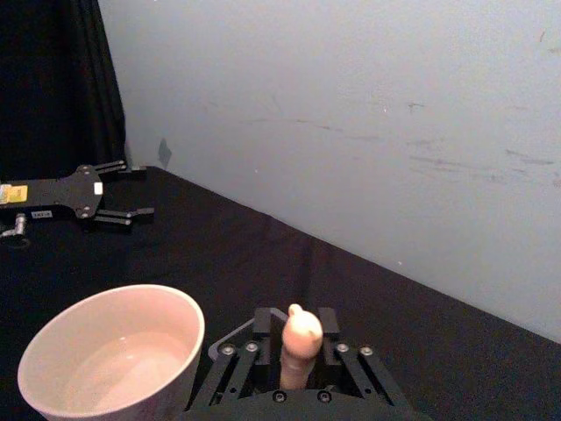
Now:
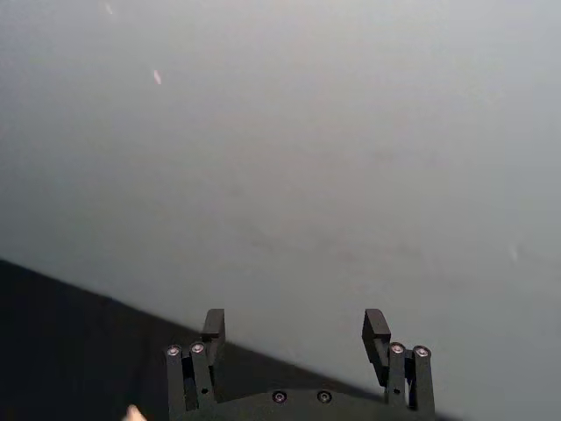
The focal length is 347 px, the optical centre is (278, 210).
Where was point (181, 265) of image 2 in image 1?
[343, 187]
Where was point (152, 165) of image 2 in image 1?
[320, 81]
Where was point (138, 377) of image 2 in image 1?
[303, 288]
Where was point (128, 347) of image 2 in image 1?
[291, 261]
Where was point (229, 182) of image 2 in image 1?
[407, 95]
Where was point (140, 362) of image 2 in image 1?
[303, 275]
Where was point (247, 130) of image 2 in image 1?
[438, 27]
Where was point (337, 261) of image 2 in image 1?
[545, 189]
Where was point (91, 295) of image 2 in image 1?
[254, 212]
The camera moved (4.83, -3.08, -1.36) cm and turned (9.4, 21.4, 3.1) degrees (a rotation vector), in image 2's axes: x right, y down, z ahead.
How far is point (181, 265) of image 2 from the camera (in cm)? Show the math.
Match in image 1: (343, 187)
Lens distortion: small
Without the rotation = (343, 187) rotated by (-9.4, -21.4, -3.1) degrees = (212, 245)
Shift in x = 212 - 181 = 31 px
Pixels from centre = 212 - 278 = -66 px
Depth = (focal length · move right - pixels from centre · move ahead) / shift = (347 · 4.83 - (-66) · (-1.36)) / 31 = (1676.01 - 89.76) / 31 = 1586.25 / 31 = 51.2 cm
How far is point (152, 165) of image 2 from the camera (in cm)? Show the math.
Match in image 1: (320, 81)
Lens distortion: small
Without the rotation = (320, 81) rotated by (-9.4, -21.4, -3.1) degrees = (184, 142)
Shift in x = 184 - 152 = 32 px
Pixels from centre = 184 - 278 = -94 px
Depth = (focal length · move right - pixels from centre · move ahead) / shift = (347 · 4.83 - (-94) · (-1.36)) / 32 = (1676.01 - 127.84) / 32 = 1548.17 / 32 = 48.4 cm
